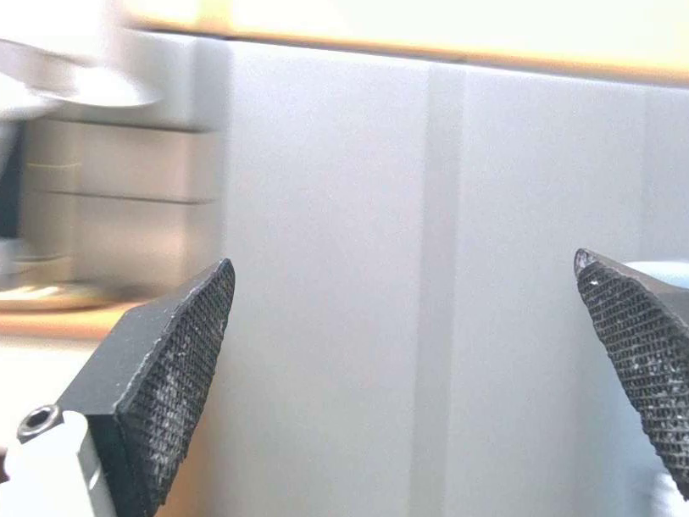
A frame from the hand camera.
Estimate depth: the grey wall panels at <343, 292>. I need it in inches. 35.2 in
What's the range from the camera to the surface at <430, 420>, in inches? 35.3 in
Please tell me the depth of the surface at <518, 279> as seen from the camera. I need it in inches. 33.9 in
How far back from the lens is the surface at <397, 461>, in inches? 35.8 in
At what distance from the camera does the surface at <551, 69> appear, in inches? 32.8 in
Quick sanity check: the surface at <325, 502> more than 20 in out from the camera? yes
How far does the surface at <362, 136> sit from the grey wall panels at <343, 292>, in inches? 9.9 in
